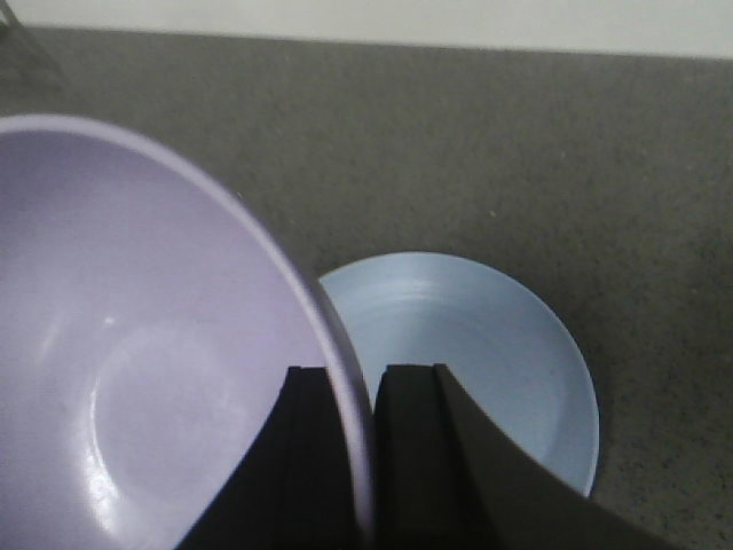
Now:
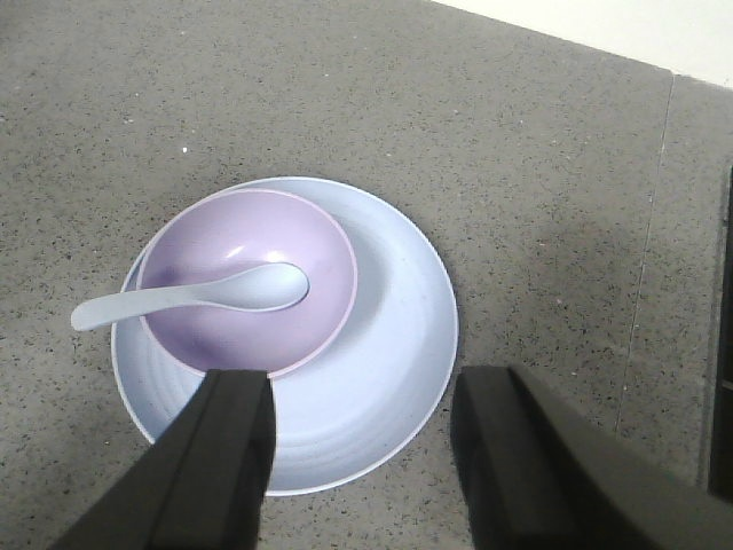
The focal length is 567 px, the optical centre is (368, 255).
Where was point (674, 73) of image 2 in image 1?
out of view
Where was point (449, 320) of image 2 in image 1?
[585, 402]
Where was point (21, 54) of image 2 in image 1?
hidden
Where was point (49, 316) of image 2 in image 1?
hidden
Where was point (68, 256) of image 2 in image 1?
hidden
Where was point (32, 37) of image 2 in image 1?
hidden
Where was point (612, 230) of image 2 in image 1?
out of view
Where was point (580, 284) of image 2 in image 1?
out of view
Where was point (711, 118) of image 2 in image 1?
out of view
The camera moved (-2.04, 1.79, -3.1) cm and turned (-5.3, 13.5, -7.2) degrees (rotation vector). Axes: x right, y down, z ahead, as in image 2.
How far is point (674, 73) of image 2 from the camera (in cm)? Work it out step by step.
In image 1: out of view, so can't triangulate
Depth ≈ 56.0 cm
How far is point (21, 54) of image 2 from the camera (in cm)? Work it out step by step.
In image 1: hidden, so can't triangulate
Depth ≈ 51.7 cm
